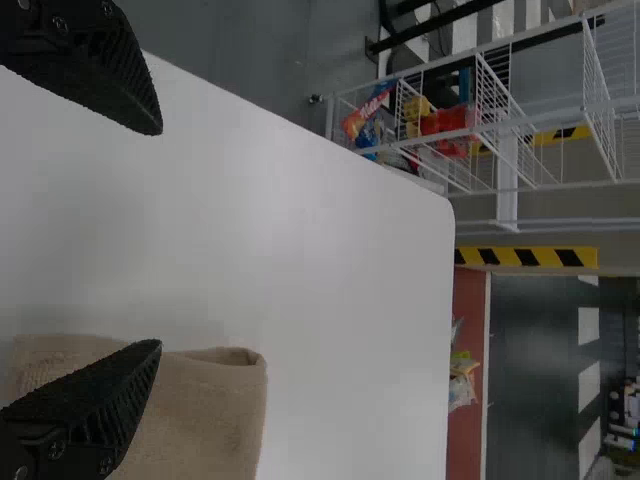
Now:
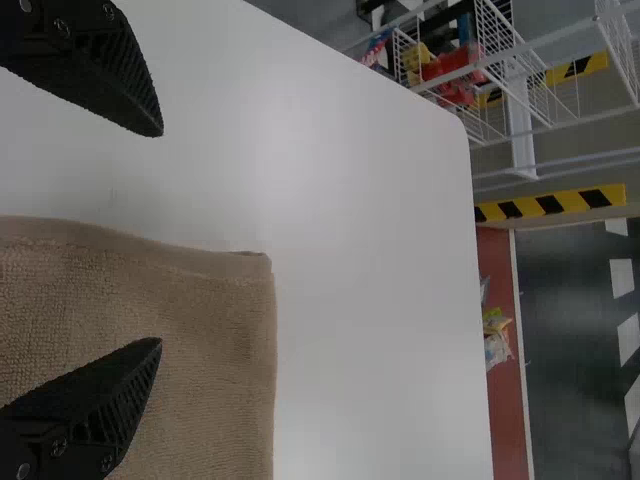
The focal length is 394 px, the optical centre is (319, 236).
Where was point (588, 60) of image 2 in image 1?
[574, 130]
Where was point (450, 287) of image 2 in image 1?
[422, 363]
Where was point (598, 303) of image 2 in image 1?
[564, 349]
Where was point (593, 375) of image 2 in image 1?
[551, 420]
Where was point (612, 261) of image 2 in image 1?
[581, 309]
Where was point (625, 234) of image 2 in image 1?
[596, 284]
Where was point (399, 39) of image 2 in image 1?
[403, 90]
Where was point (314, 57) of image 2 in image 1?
[323, 157]
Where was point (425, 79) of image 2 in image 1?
[423, 133]
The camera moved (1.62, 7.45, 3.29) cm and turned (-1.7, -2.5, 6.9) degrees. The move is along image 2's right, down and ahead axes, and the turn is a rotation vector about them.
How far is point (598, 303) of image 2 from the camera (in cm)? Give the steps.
Same point in image 1: (564, 349)
Lens distortion: small
Without the rotation = (564, 349) rotated by (1.7, 2.5, -6.9) degrees = (598, 308)
Parallax in y = 308 - 303 = 5 px, too small to triangulate
Depth by eye ~ 470.5 cm
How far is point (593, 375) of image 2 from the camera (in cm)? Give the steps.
Same point in image 1: (551, 420)
Lens distortion: small
Without the rotation = (551, 420) rotated by (1.7, 2.5, -6.9) degrees = (592, 380)
Parallax in y = 380 - 375 = 5 px, too small to triangulate
Depth by eye ~ 419.6 cm
